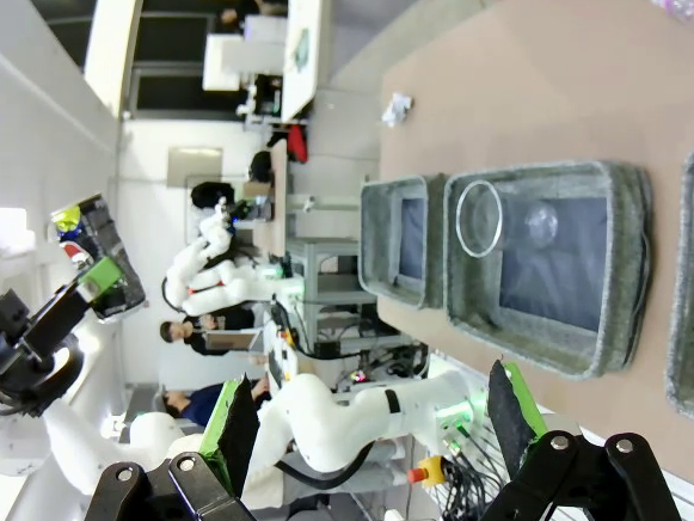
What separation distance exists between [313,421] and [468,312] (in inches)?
14.96

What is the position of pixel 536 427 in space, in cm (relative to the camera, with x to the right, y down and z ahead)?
(5.0, 4.4, 10.2)

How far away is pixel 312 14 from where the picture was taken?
1672 mm

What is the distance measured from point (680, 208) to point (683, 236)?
0.293 ft

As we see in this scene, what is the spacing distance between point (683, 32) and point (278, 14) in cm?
544.9

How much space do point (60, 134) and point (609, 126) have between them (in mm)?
3907

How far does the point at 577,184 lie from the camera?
46.4 cm

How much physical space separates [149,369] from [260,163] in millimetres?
4211

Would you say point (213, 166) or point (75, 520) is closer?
point (75, 520)

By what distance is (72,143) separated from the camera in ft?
11.168

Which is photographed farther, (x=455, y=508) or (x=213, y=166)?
(x=213, y=166)

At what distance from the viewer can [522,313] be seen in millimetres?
569

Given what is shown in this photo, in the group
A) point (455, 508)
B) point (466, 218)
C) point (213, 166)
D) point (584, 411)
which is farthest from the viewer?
point (213, 166)

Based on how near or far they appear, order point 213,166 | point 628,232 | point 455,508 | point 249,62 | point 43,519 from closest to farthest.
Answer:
1. point 628,232
2. point 455,508
3. point 43,519
4. point 249,62
5. point 213,166

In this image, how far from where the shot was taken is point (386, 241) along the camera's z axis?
951 mm

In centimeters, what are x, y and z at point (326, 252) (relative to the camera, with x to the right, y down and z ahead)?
(-10.6, -4.0, 228.1)

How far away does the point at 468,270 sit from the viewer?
63.3 centimetres

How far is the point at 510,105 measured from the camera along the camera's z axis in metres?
0.585

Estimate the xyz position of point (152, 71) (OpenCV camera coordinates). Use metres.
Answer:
(-2.796, -2.712, 5.470)

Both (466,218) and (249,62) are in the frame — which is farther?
(249,62)

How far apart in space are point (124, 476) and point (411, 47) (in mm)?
2978

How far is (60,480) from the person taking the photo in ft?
8.233

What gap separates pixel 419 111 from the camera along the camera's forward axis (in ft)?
2.769
